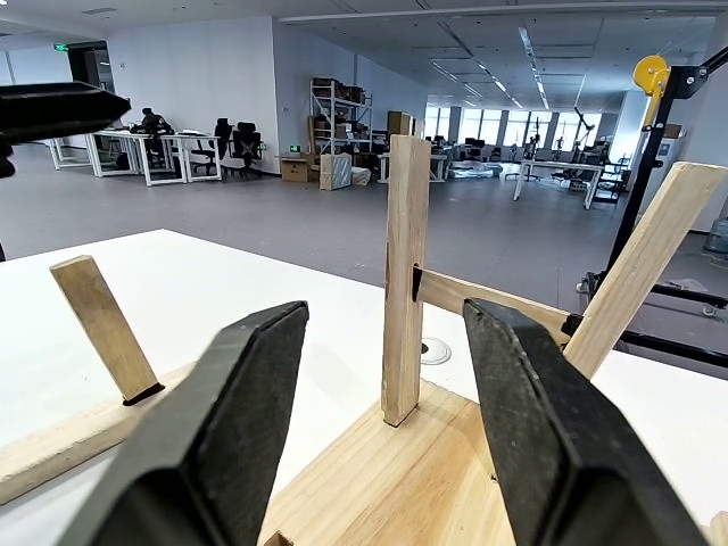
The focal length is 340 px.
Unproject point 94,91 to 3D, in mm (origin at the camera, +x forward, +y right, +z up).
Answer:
(202, -164, 117)

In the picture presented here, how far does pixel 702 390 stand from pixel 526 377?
1.544 feet

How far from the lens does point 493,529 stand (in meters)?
0.213

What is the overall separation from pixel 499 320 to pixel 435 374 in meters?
0.319

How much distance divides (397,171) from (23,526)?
33.7cm

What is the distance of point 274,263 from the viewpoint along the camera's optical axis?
67.0cm

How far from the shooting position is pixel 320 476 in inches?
9.15

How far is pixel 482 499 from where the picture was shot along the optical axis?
0.753 ft

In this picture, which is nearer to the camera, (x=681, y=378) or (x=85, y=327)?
(x=85, y=327)

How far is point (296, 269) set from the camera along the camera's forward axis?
65.0cm

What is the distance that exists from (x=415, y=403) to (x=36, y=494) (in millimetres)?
284

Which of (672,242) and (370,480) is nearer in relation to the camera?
(672,242)

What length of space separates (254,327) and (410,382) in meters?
0.226

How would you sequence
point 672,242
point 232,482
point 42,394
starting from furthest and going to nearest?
point 42,394 → point 672,242 → point 232,482

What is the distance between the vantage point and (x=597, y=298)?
0.183 metres

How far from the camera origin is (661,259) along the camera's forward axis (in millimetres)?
166

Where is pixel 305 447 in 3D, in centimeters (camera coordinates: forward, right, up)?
(28.8, -5.6, -13.1)

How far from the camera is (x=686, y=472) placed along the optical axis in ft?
0.926

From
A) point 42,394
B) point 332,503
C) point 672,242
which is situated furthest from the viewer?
point 42,394

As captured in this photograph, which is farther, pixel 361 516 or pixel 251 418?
pixel 361 516

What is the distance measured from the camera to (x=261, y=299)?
530 mm

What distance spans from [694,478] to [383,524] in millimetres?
268

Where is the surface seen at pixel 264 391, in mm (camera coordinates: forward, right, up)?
(73, -23, -21)
